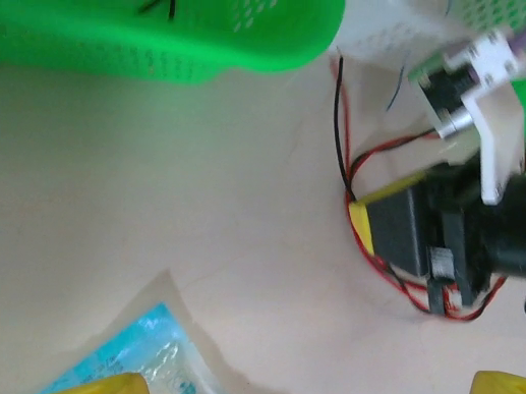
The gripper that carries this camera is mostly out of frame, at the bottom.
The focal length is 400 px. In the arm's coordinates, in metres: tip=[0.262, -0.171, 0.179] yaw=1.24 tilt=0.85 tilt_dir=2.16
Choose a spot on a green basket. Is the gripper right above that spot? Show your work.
Green basket: pixel (93, 36)
Where the gripper would land: (147, 352)
Gap right in the image ≈ -0.048 m
Gap up in the image ≈ 0.121 m
Image right, in the arm's axes = (cos(yaw), sin(yaw)) = (cos(1.24), sin(1.24)) = (0.325, 0.946)
Image up, in the arm's axes = (-sin(yaw), cos(yaw)) = (-0.946, 0.325)
Move = gap right × image right + gap up × image up = -0.048 × (0.325, 0.946) + 0.121 × (-0.946, 0.325) = (-0.130, -0.006) m
Goal = tip + move = (0.262, -0.171) + (-0.130, -0.006) = (0.132, -0.177) m
Distance to move = √((-0.130)² + (-0.006)²) = 0.130 m
Lined up (within 0.02 m)? 0.130 ≥ 0.02, so no
